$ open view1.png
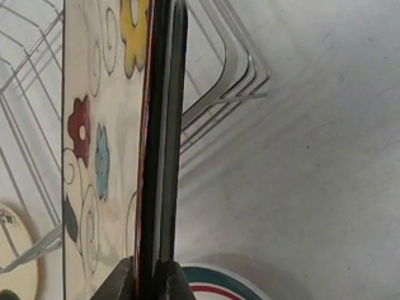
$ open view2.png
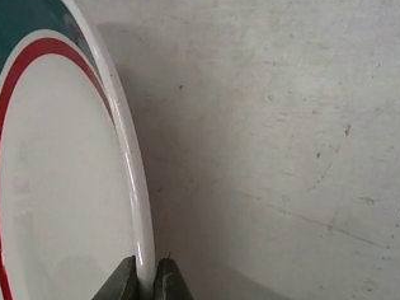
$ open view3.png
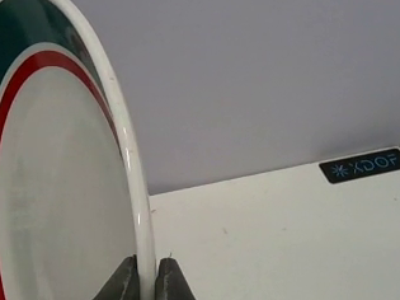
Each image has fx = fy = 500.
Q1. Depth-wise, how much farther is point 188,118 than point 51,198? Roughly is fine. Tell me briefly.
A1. From the viewpoint, point 188,118 is farther than point 51,198 by approximately 276 millimetres.

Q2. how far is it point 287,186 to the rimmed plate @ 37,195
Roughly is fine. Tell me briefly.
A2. The estimated distance from the rimmed plate @ 37,195 to point 287,186 is 385 millimetres.

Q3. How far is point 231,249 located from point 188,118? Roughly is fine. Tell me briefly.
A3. In the real scene, point 231,249 and point 188,118 are separated by 140 millimetres, point to point.

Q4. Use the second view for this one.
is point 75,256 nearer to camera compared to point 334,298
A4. no

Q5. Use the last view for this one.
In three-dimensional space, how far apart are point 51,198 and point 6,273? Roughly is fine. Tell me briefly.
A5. The segment joining point 51,198 and point 6,273 has a length of 59 millimetres.

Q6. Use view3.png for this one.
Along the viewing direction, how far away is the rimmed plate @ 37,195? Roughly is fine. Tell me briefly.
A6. The rimmed plate @ 37,195 appears at a camera distance of 236 millimetres.

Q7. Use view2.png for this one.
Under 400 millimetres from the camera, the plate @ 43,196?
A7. yes

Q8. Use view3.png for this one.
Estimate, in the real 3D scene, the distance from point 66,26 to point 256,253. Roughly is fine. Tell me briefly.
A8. From point 66,26 to point 256,253 it is 378 millimetres.

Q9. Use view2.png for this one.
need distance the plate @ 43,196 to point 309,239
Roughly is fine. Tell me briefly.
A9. distance from the plate @ 43,196 to point 309,239 is roughly 139 millimetres

